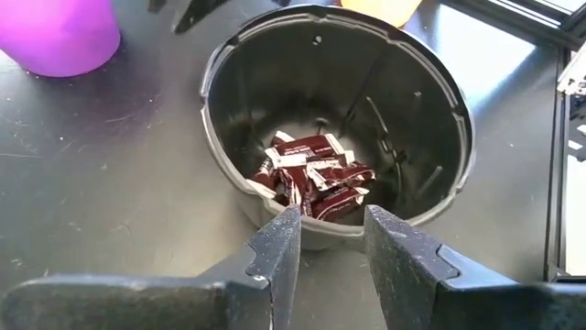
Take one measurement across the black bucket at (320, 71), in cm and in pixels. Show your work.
Physical span ~ 16.6 cm
Edges: (202, 116), (470, 114)
Span in pixels = sqrt((470 - 202)**2 + (116 - 114)**2) = 268 px
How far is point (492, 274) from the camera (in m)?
0.06
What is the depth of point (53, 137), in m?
0.29
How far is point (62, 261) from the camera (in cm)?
24.8
